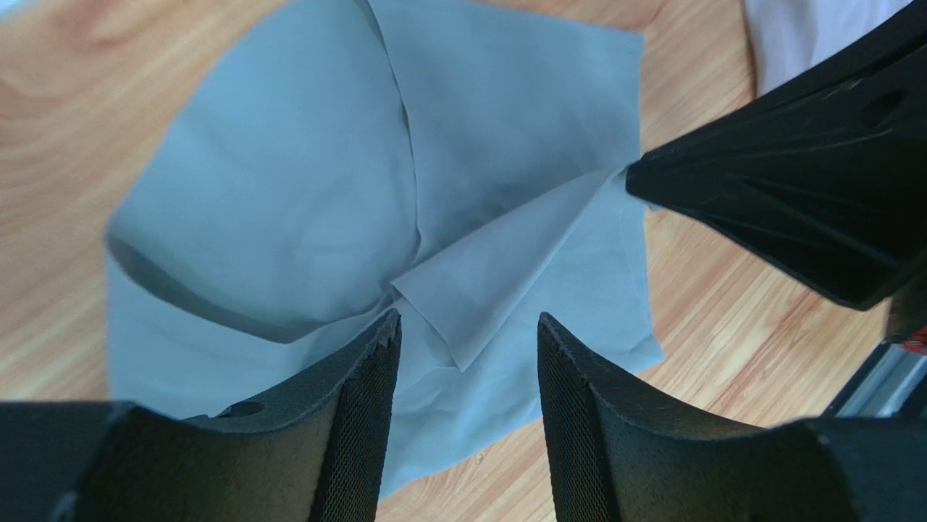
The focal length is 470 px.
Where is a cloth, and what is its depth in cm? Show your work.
Pixel: (400, 147)
Endpoints: (107, 252), (644, 243)
Size in the image = sqrt((644 - 107)^2 + (252 - 243)^2) = 537 px
Actual size: about 21.9 cm
Depth = focal length * actual size / size in the image = 470 * 21.9 / 537 = 19.2 cm
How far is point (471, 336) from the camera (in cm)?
17.7
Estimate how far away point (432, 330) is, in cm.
18.2
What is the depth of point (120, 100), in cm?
15.5
